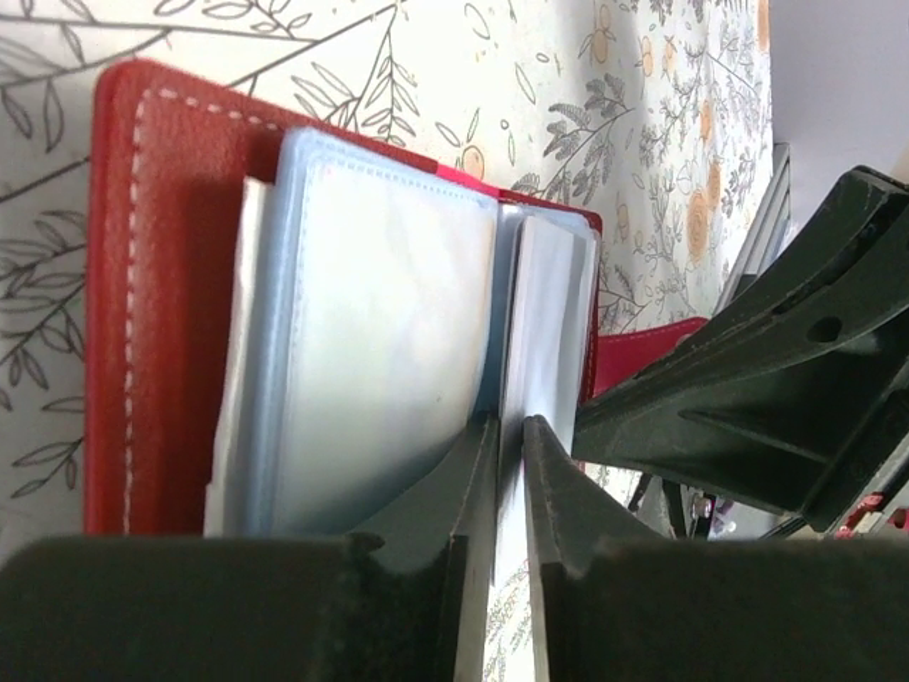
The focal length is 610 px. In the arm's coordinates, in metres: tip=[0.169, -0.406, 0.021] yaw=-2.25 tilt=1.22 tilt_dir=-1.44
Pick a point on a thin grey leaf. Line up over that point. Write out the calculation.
Thin grey leaf: pixel (51, 105)
Going straight down, the gripper lands at: (512, 424)
Error right in the picture ≈ -0.087 m
Error up in the picture ≈ 0.057 m
Picture right, in the arm's axes = (cos(yaw), sin(yaw)) = (cos(-2.25), sin(-2.25)) = (-0.628, -0.778)
Picture up, in the arm's axes = (-sin(yaw), cos(yaw)) = (0.778, -0.628)
Move = error right * picture right + error up * picture up = -0.087 * (-0.628, -0.778) + 0.057 * (0.778, -0.628) = (0.099, 0.032) m
New position = tip + move = (0.169, -0.406) + (0.099, 0.032) = (0.268, -0.374) m
Length of the move = sqrt(0.099^2 + 0.032^2) = 0.104 m
Lined up to begin with (within 0.02 m)? 0.104 >= 0.02, so no
